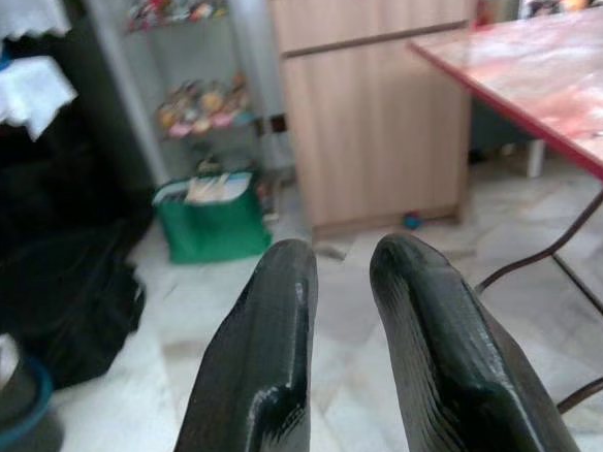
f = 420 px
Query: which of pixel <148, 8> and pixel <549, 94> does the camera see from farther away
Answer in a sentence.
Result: Ranking pixel <148, 8> and pixel <549, 94> by depth, the farther comes out as pixel <148, 8>.
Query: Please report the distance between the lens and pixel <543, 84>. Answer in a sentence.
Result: The camera's distance to pixel <543, 84> comes out to 59.9cm.
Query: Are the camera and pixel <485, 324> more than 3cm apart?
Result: Yes
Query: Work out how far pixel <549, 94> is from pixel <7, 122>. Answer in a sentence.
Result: The actual distance between pixel <549, 94> and pixel <7, 122> is close to 129.6cm.
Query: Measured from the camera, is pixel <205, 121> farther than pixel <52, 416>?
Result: Yes
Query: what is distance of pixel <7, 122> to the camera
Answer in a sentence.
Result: The distance from the camera to pixel <7, 122> is 116.0cm.
